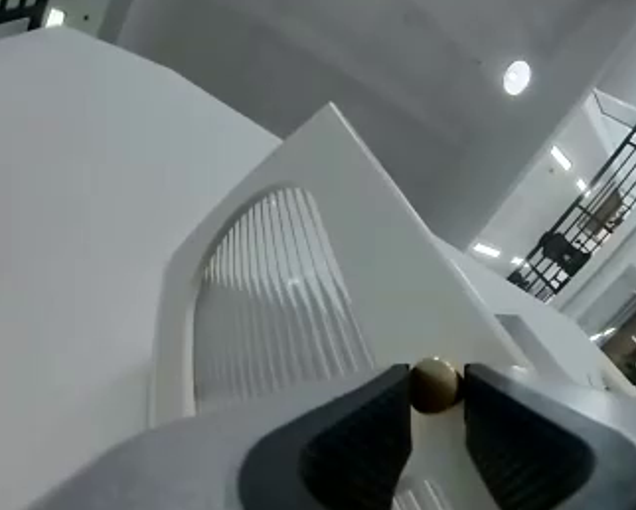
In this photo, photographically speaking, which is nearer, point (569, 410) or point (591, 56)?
point (569, 410)

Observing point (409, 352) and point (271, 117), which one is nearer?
point (409, 352)

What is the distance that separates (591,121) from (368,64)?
4.46 m

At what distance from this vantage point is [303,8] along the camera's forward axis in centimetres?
335.7

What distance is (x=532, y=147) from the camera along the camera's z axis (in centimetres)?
445.7

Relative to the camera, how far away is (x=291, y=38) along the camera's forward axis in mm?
3615

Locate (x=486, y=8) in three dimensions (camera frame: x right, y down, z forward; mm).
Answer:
(2251, -3822, 3158)

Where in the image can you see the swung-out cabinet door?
(275, 301)

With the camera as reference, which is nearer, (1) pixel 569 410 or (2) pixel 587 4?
(1) pixel 569 410

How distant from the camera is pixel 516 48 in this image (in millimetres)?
3494

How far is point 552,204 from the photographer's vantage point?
4.83 meters

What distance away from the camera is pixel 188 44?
3520mm

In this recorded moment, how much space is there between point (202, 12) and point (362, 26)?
2.13m

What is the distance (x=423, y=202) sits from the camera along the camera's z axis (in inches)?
220.17

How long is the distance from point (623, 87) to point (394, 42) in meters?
4.18

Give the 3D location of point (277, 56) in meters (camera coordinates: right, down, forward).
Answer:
(-0.719, -2.647, 3.762)

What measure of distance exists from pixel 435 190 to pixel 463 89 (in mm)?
2042

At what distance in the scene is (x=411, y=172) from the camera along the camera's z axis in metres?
5.23
